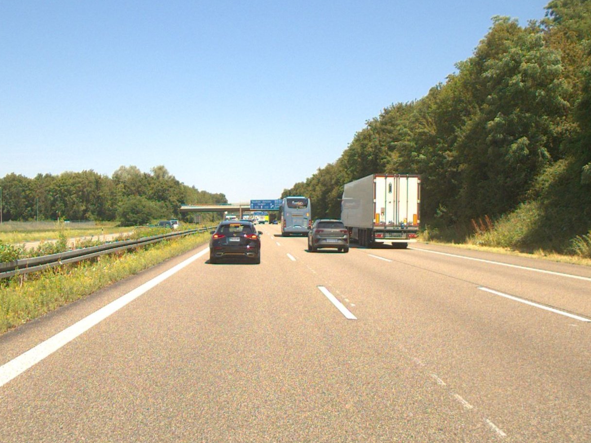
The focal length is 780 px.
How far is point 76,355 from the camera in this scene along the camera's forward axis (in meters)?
8.90

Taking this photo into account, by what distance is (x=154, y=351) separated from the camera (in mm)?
9160

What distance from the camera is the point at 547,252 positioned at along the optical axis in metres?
36.0

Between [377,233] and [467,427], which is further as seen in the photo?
[377,233]

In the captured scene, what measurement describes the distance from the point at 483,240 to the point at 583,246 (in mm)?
14253

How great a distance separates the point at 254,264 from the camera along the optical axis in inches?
1081

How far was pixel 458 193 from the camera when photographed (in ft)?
222

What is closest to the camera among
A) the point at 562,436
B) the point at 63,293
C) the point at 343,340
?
the point at 562,436

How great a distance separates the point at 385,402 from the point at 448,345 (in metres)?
3.44

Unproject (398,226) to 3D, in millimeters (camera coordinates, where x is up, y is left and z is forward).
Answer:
(-228, -5558, 42437)

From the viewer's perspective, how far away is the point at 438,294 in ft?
55.7

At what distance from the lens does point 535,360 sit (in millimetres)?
9028

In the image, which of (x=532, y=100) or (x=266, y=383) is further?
(x=532, y=100)

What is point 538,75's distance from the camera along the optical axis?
50.0 meters

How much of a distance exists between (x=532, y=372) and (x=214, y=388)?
11.1ft

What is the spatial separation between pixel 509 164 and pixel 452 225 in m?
14.8

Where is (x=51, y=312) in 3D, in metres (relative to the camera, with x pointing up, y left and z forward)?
(-1.44, 4.04, 12.81)

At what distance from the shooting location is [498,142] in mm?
53948

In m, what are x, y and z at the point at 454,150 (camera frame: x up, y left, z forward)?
(5.26, -12.20, 60.85)

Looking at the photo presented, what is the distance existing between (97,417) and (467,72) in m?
66.3

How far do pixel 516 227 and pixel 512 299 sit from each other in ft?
97.1

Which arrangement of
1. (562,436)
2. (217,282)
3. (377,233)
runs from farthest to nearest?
(377,233) > (217,282) > (562,436)
